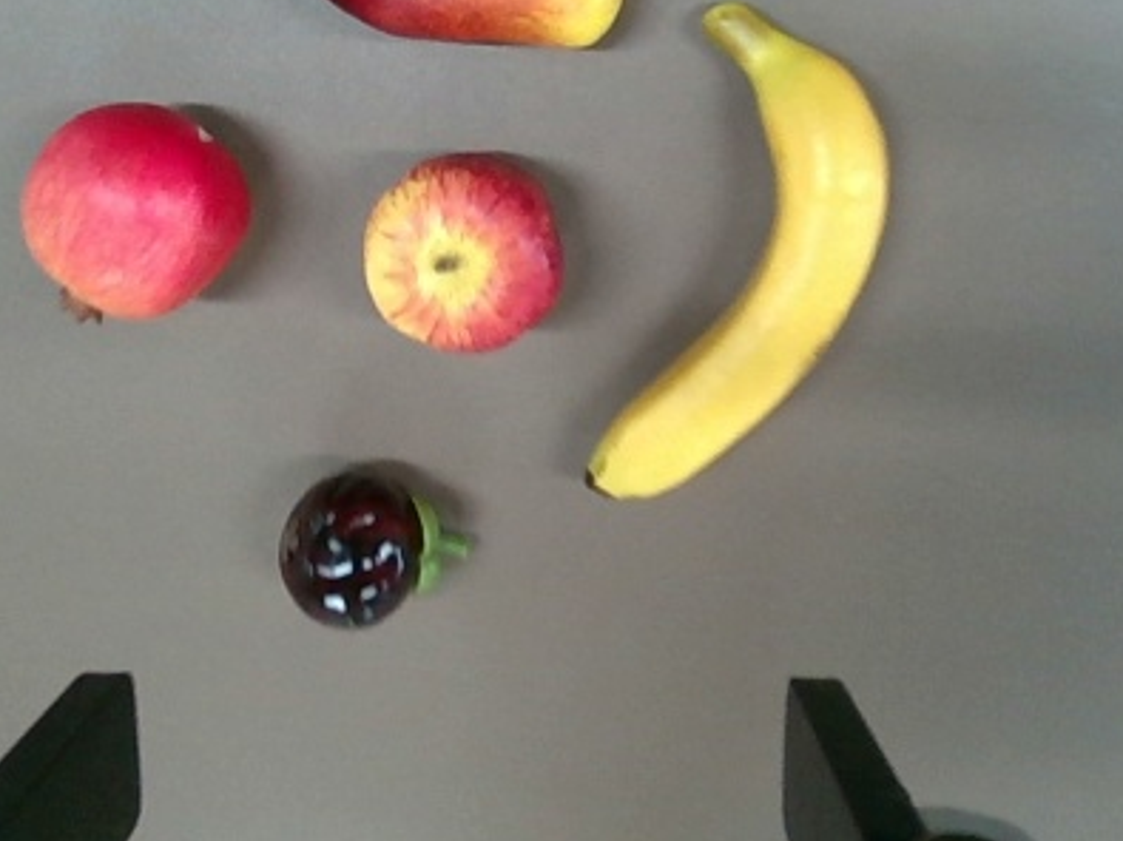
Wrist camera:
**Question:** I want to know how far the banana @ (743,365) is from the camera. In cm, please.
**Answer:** 40.0 centimetres

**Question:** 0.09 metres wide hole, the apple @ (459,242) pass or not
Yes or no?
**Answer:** Yes

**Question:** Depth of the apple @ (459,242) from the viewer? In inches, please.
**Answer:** 14.7 inches

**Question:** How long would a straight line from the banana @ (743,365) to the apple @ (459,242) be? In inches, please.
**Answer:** 4.4 inches

